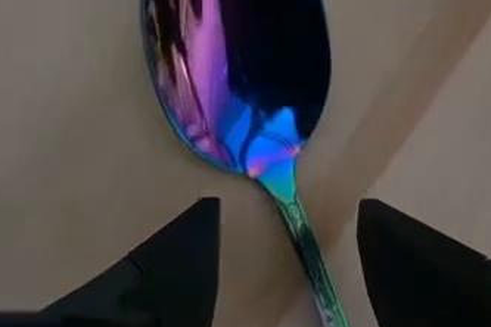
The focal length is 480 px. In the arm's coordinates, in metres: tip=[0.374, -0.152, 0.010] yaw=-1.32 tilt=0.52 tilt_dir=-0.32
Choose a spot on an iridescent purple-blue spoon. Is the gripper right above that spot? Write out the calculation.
Iridescent purple-blue spoon: at (236, 18)
Spot straight below the gripper: (274, 218)
Offset right in the image: about -0.014 m
Offset up in the image: about 0.048 m
Image right, in the arm's axes = (cos(yaw), sin(yaw)) = (cos(-1.32), sin(-1.32)) = (0.248, -0.969)
Image up, in the arm's axes = (-sin(yaw), cos(yaw)) = (0.969, 0.248)
Move = offset right * image right + offset up * image up = -0.014 * (0.248, -0.969) + 0.048 * (0.969, 0.248) = (0.043, 0.025) m
Goal = tip + move = (0.374, -0.152) + (0.043, 0.025) = (0.417, -0.127) m
Length of the move = sqrt(0.043^2 + 0.025^2) = 0.050 m
Lined up (within 0.02 m)? 0.050 >= 0.02, so no
